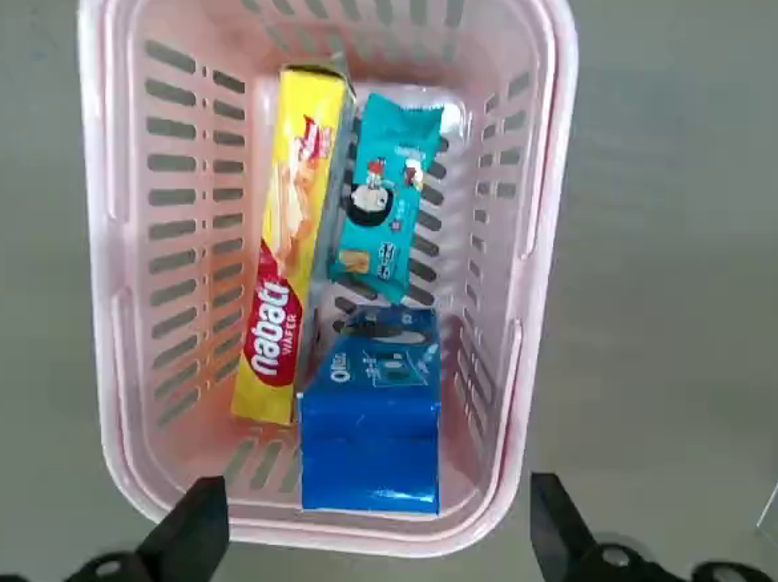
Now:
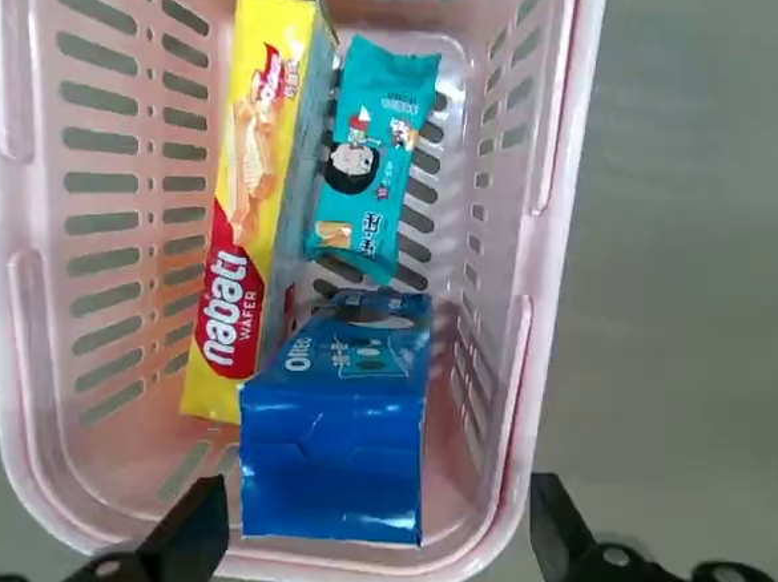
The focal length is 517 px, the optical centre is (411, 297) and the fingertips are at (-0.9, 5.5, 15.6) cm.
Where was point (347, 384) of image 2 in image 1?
[380, 392]
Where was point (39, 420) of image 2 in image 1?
[131, 424]
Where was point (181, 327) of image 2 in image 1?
[225, 342]
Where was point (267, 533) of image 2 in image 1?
[320, 507]
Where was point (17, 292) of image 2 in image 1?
[117, 322]
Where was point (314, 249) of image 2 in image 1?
[338, 273]
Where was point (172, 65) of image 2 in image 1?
[219, 124]
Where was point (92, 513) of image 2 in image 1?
[172, 496]
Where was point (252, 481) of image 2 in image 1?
[309, 468]
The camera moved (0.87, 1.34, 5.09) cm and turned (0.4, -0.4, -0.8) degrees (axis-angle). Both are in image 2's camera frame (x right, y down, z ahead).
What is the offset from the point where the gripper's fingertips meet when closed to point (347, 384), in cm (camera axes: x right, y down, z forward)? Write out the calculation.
Match in image 1: (380, 392)
Lens distortion: small
With the camera's turn undone = (380, 392) rotated by (-0.4, 0.4, 0.8) degrees = (382, 395)
Shift in x = 382 - 347 = 35 px
Pixels from centre = 382 - 411 = -29 px
Depth = (focal length × move right - pixels from centre × move ahead) / shift = (517 × 0.87 - (-29) × 5.09) / 35 = (449.79 - (-147.61)) / 35 = 597.4 / 35 = 17.1 cm
Right of the camera = (x - centre x) × depth / focal length = (347 - 411) × 17.1 / 517 = -2.1 cm
Down from the camera = (y - centre y) × depth / focal length = (384 - 297) × 17.1 / 517 = 2.9 cm
Offset = (right, down, depth) - fingertips = (-2.1, 2.9, 17.1) - (-0.9, 5.5, 15.6) = (-1.2, -2.6, 1.5) cm
Between the fingers? no
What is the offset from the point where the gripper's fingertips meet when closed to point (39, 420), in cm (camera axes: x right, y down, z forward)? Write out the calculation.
Match in image 1: (131, 424)
Lens distortion: small
With the camera's turn undone = (131, 424) rotated by (-0.4, 0.4, 0.8) degrees = (133, 423)
Shift in x = 133 - 39 = 94 px
Pixels from centre = 133 - 411 = -278 px
Depth = (focal length × move right - pixels from centre × move ahead) / shift = (517 × 0.87 - (-278) × 5.09) / 94 = (449.79 - (-1415.02)) / 94 = 1864.81 / 94 = 19.8 cm
Right of the camera ≈ -14.4 cm
Down from the camera ≈ 4.8 cm
Offset = (right, down, depth) - fingertips = (-14.4, 4.8, 19.8) - (-0.9, 5.5, 15.6) = (-13.5, -0.7, 4.2) cm
Between the fingers? no
